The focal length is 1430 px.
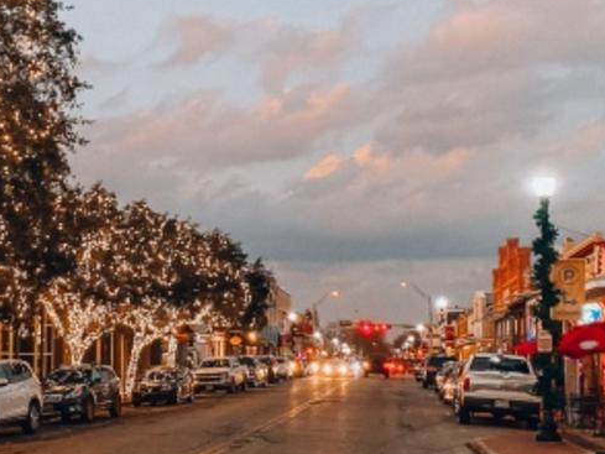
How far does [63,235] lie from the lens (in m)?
31.3

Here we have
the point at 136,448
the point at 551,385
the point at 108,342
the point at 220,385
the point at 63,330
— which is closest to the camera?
the point at 136,448

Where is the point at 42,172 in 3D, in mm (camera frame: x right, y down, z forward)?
(-4927, -1023, 26927)

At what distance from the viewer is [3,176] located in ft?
83.0

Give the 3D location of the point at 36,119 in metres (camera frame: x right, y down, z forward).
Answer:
(-4.86, -1.96, 25.92)

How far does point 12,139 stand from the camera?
2518 centimetres

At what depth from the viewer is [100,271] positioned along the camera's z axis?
157ft

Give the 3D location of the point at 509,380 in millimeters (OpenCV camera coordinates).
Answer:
(5113, 3800, 36608)

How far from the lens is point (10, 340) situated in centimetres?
5287

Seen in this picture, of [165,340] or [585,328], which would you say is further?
[165,340]

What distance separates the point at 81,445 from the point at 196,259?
35111mm

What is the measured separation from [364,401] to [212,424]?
17054 mm

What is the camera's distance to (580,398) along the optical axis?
35698 mm

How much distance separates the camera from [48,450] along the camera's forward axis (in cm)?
2484

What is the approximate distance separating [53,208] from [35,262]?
6.49ft

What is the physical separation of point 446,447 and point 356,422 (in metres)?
7.74

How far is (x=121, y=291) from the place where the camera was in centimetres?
4981

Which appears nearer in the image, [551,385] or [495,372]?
[551,385]

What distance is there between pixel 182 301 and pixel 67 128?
3230cm

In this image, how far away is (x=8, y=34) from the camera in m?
25.0

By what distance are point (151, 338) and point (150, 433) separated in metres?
31.3

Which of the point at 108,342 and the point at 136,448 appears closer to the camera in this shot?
the point at 136,448

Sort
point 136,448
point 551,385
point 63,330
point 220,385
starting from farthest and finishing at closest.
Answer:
point 220,385, point 63,330, point 551,385, point 136,448
